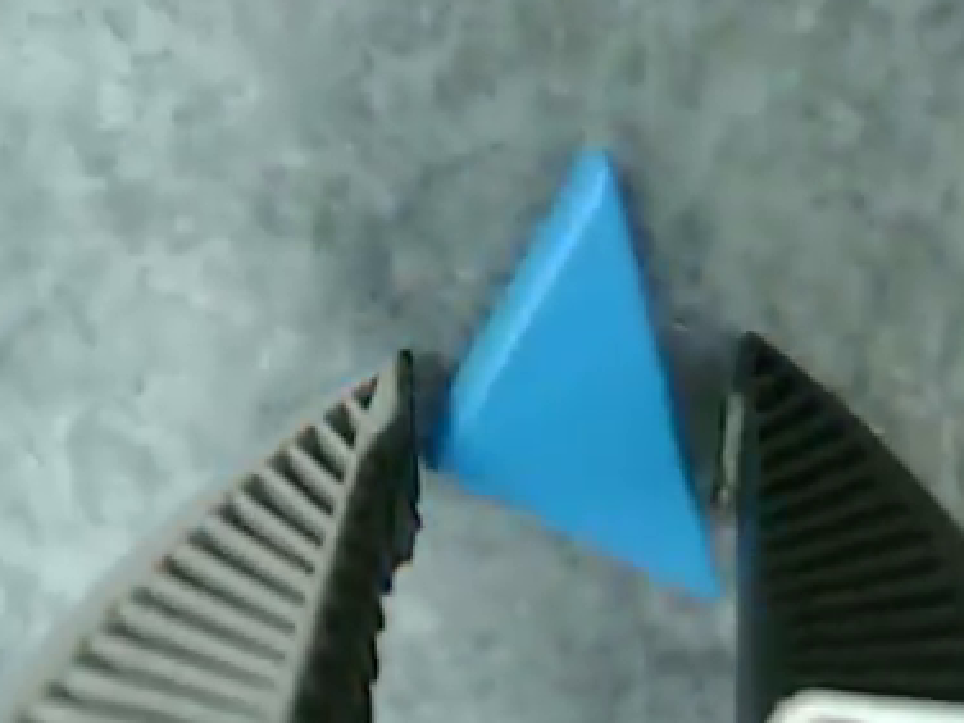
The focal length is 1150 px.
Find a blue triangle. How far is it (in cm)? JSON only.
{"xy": [578, 388], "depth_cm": 11.2}
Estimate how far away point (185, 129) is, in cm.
11.0
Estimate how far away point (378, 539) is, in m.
0.104
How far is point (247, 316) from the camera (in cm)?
11.5
